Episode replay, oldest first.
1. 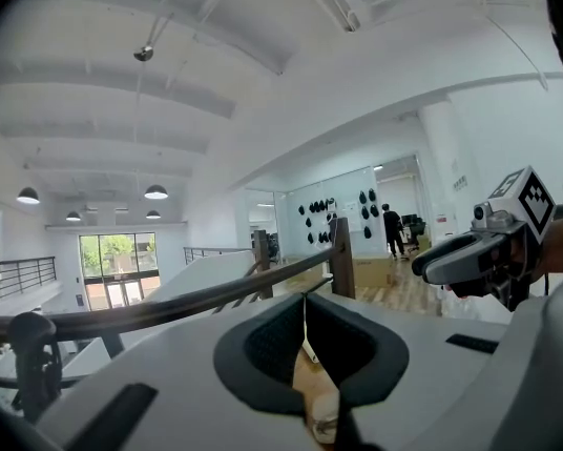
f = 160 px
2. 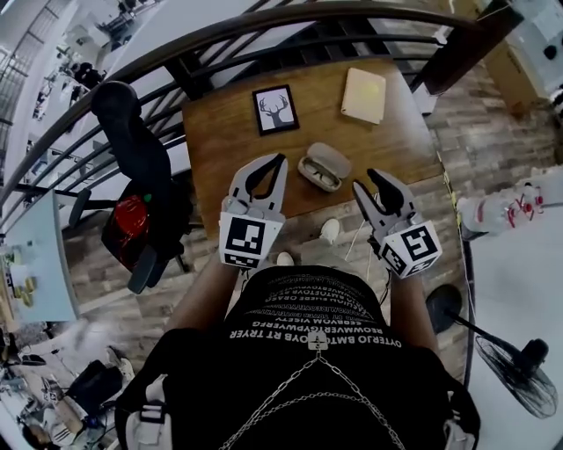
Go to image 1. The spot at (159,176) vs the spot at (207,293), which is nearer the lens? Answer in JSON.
{"value": "spot at (207,293)"}
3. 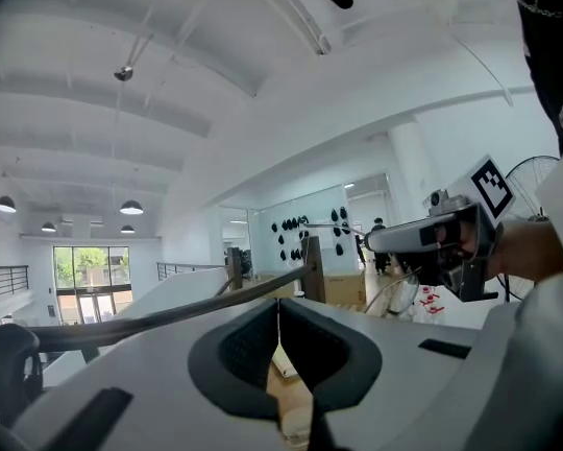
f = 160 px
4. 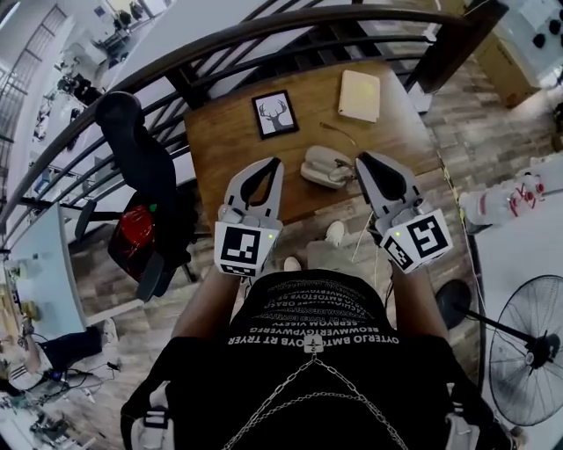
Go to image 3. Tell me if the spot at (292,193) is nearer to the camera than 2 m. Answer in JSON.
{"value": false}
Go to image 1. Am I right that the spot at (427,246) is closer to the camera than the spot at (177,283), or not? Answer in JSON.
{"value": false}
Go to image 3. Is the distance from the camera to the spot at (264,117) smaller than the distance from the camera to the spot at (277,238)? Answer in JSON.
{"value": true}
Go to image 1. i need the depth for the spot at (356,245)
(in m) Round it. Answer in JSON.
{"value_m": 3.2}
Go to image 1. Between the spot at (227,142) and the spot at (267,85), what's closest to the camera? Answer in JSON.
{"value": "spot at (267,85)"}
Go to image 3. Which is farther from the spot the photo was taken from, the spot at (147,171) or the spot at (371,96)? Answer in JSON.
{"value": "spot at (147,171)"}
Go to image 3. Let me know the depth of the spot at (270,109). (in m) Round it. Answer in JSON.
{"value_m": 1.8}
